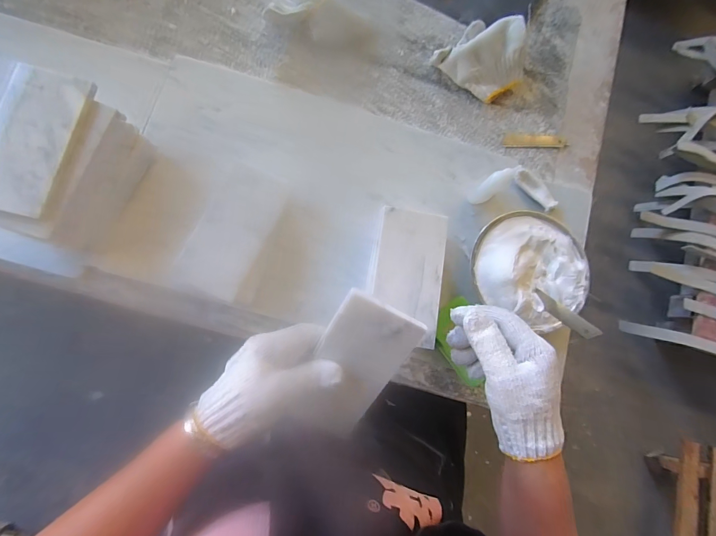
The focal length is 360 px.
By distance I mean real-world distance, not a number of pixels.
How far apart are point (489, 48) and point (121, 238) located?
1.766 ft

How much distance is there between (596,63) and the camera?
1.836 feet

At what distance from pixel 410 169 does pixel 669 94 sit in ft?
5.652

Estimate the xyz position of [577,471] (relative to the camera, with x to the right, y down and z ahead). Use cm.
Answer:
(83.5, 77.4, 137.1)

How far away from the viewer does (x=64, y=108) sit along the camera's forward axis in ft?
1.205

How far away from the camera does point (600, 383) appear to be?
1.369 m

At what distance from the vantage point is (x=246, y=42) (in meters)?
0.510

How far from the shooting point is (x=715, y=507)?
4.382 ft

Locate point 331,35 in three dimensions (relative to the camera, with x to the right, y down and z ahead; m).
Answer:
(-0.038, -0.331, 0.512)

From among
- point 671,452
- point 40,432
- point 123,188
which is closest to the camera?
point 123,188

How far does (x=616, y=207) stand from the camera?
1.680 metres

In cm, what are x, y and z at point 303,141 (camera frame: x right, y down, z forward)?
(-7.3, -16.9, 48.2)

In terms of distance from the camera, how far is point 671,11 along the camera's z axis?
4.628ft

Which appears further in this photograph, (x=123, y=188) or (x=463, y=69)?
(x=463, y=69)

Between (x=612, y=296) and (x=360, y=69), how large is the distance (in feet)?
5.316

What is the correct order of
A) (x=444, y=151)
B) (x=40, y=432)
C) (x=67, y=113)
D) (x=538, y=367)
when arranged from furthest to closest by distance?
(x=40, y=432) > (x=444, y=151) > (x=67, y=113) > (x=538, y=367)

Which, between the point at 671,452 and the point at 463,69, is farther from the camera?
the point at 671,452

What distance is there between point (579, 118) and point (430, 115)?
232 millimetres

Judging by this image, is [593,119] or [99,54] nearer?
[99,54]

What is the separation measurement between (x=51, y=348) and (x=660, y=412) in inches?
84.52

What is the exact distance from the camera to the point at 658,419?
1326mm

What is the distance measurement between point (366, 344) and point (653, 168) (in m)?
1.760

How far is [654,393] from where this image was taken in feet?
4.374
